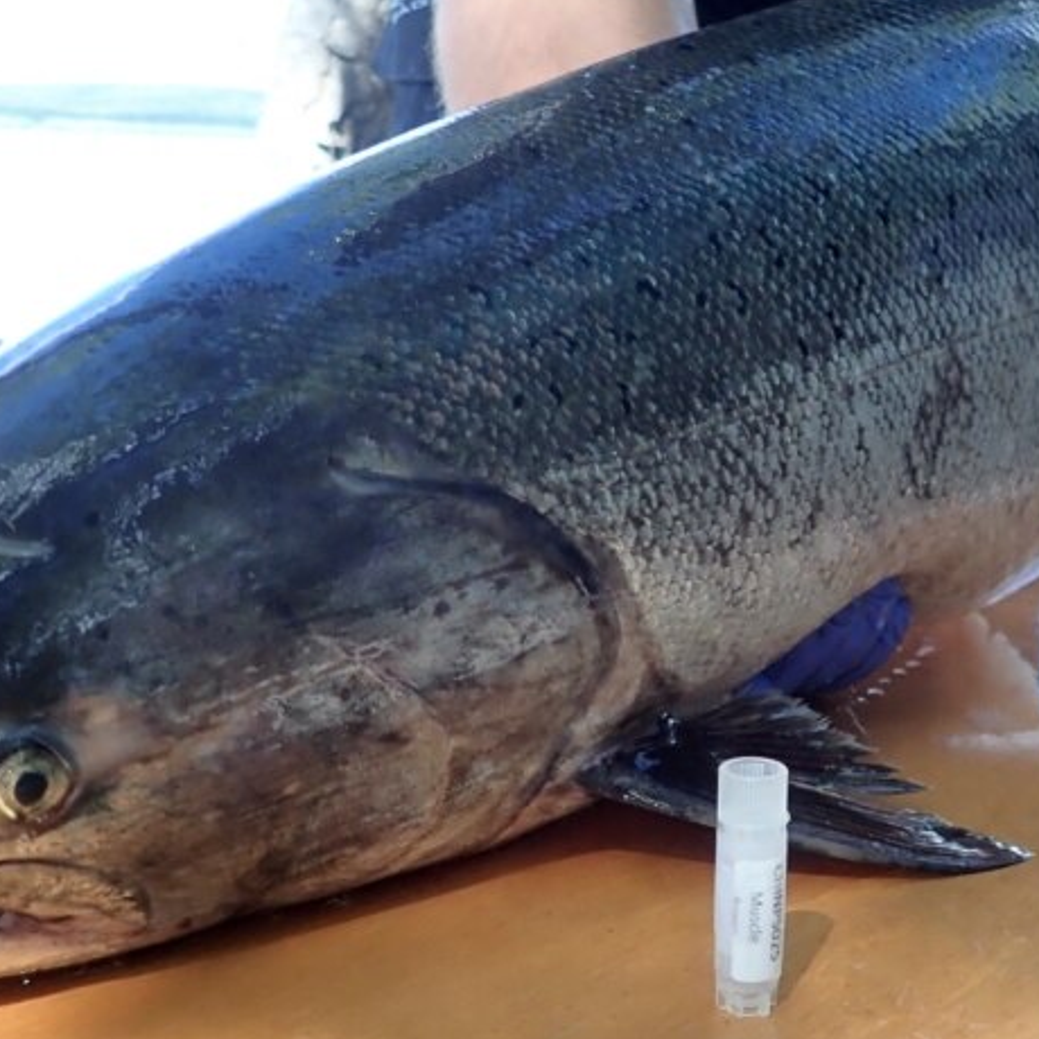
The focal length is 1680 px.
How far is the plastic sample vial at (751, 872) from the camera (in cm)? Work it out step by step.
Endpoints: (753, 756), (746, 1017)
Actual size ≈ 4.9 cm
Size in pixels = √((753 − 746)² + (1017 − 756)²) = 261 px
Distance from the camera = focal length × actual size ÷ size in pixels = 1680 × 4.9 ÷ 261 = 31.5 cm
